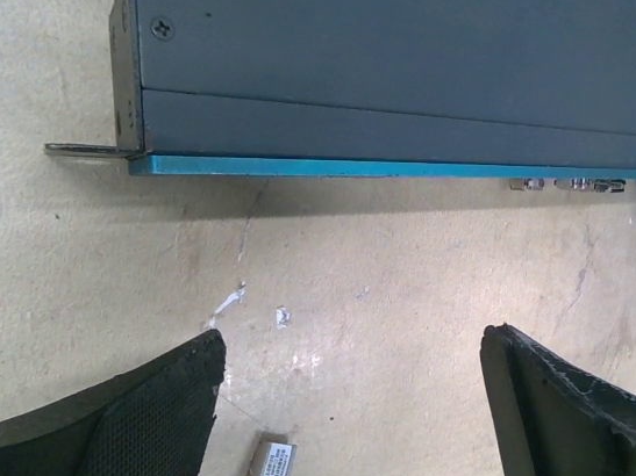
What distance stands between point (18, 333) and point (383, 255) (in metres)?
0.130

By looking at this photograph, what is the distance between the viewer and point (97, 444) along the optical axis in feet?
0.277

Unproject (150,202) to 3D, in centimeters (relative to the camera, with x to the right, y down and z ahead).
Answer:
(-5.4, -1.1, 17.2)

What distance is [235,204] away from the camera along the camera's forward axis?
18.4 cm

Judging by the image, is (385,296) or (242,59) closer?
(242,59)

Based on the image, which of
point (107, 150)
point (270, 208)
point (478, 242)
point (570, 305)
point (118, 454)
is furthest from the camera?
point (570, 305)

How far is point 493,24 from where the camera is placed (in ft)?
0.567

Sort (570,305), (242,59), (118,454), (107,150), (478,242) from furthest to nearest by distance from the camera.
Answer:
(570,305)
(478,242)
(107,150)
(242,59)
(118,454)

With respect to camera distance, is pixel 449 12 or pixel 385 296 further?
pixel 385 296

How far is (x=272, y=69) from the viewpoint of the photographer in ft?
0.458

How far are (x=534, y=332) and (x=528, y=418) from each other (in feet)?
0.546

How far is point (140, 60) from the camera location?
125 mm

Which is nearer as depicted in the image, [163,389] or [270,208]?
[163,389]

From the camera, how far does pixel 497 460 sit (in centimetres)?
26.1

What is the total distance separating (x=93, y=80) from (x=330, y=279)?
10.6cm

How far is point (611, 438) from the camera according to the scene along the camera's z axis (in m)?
0.072

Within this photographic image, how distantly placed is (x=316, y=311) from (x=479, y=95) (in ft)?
0.339

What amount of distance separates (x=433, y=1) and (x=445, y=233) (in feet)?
0.340

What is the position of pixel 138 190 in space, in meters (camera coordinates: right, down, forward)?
(-0.057, -0.015, 0.170)

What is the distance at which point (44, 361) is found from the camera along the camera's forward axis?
16.3cm

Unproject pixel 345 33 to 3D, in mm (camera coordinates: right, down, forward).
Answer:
(9, -60, 148)

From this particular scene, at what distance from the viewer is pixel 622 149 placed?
8.47 inches

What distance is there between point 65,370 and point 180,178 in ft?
0.231
